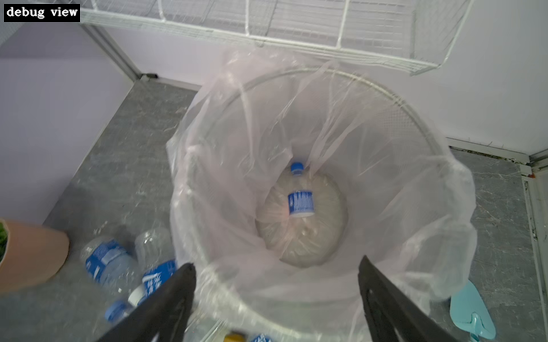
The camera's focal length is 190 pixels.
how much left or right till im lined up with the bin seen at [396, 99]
0.139 m to the right.
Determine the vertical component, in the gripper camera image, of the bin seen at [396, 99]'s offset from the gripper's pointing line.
0.051 m up.
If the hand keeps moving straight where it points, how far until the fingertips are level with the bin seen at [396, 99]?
0.165 m.
